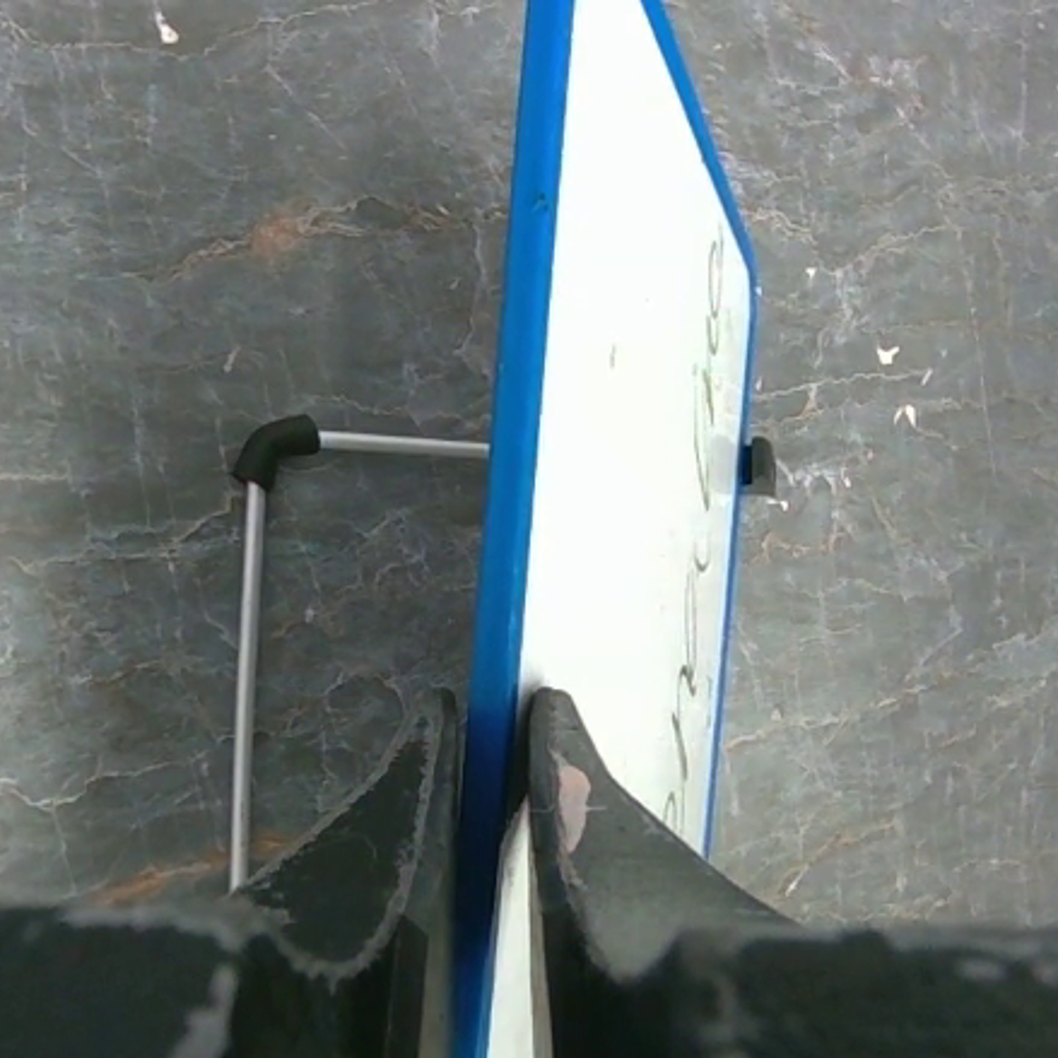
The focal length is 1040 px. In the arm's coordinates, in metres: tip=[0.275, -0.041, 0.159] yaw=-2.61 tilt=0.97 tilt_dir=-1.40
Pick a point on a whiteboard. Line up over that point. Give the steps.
Whiteboard: pixel (630, 263)
Spot straight below the gripper: (252, 652)
Offset right in the image ≈ 0.030 m
Offset up in the image ≈ 0.071 m
Image right, in the arm's axes = (cos(yaw), sin(yaw)) = (cos(-2.61), sin(-2.61)) = (-0.862, -0.507)
Image up, in the arm's axes = (-sin(yaw), cos(yaw)) = (0.507, -0.862)
Move = offset right × image right + offset up × image up = 0.030 × (-0.862, -0.507) + 0.071 × (0.507, -0.862) = (0.010, -0.076) m
Target = tip + move = (0.275, -0.041) + (0.010, -0.076) = (0.285, -0.117) m
Distance to move = √(0.010² + (-0.076)²) = 0.077 m
Already lined up (within 0.02 m)? 0.077 ≥ 0.02, so no
